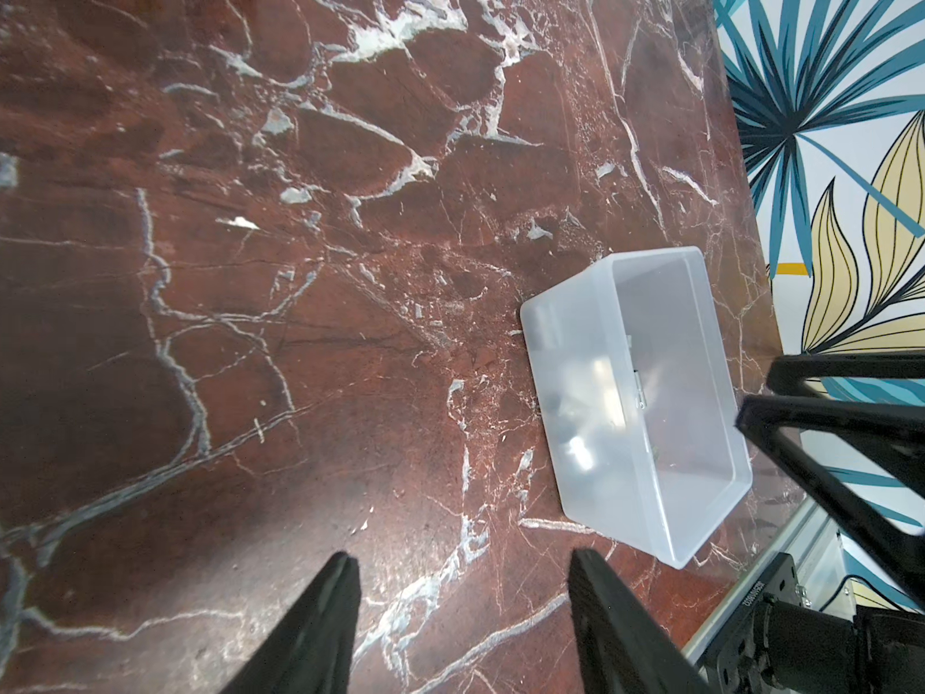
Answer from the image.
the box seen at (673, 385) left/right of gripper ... right
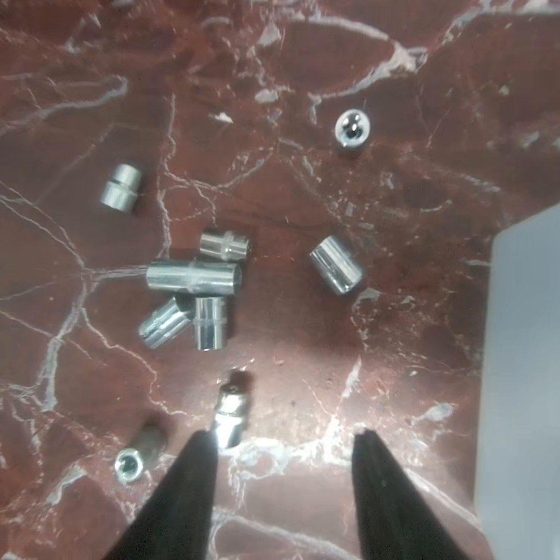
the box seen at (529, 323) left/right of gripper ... right
